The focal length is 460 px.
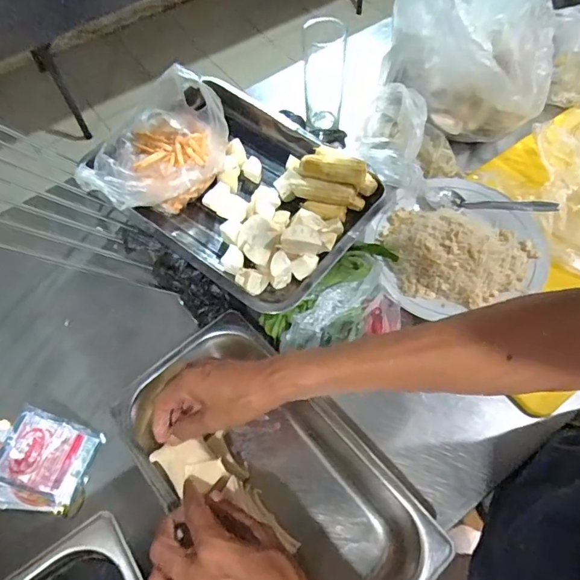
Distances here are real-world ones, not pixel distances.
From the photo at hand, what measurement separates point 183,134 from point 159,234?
16.6 cm

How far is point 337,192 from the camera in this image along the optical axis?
1.861 feet

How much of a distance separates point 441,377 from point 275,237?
259mm

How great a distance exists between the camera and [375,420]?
518 mm

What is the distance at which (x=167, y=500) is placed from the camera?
43.6 centimetres

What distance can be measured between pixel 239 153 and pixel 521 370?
0.453 meters

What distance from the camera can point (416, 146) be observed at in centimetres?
62.5

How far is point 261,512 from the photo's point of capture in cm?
45.3

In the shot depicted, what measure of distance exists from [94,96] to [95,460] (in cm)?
199.1

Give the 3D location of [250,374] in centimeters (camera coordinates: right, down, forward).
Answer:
(-3.5, 7.4, 40.6)

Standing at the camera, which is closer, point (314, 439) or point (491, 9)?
point (314, 439)

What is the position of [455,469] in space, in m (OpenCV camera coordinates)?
(0.176, 0.190, 0.491)

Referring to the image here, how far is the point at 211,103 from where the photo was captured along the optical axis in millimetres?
540

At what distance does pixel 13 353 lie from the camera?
588mm

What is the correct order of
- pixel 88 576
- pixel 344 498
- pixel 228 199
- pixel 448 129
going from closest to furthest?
pixel 88 576
pixel 344 498
pixel 228 199
pixel 448 129

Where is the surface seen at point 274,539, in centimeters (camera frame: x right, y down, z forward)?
(-1.2, 20.0, 37.0)

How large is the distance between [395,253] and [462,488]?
0.895ft

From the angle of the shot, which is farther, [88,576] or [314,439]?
[314,439]

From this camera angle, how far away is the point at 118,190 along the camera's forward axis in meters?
0.520

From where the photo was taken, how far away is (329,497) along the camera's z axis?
0.484m

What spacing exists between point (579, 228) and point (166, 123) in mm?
565

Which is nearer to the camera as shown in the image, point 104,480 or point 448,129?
point 104,480

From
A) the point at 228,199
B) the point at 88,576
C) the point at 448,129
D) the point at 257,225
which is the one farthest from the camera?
the point at 448,129
